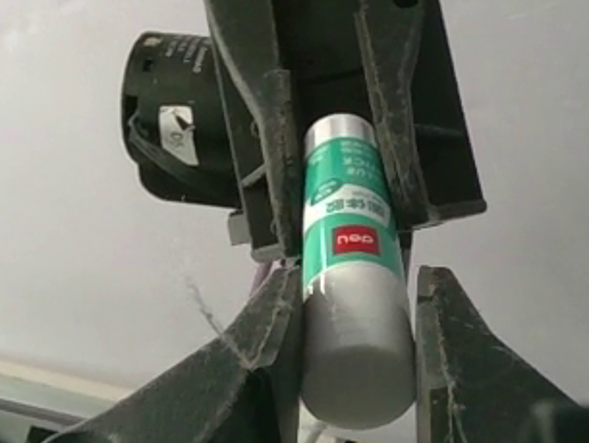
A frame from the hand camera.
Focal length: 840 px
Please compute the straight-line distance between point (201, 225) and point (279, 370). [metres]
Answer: About 0.715 m.
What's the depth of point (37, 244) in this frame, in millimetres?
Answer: Somewhere near 859 mm.
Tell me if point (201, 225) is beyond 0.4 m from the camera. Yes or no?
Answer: yes
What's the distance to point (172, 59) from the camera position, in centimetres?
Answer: It's roughly 34.2 cm from the lens.
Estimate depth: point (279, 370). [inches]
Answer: About 4.3 in.
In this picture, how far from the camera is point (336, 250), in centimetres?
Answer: About 15.3 cm from the camera.
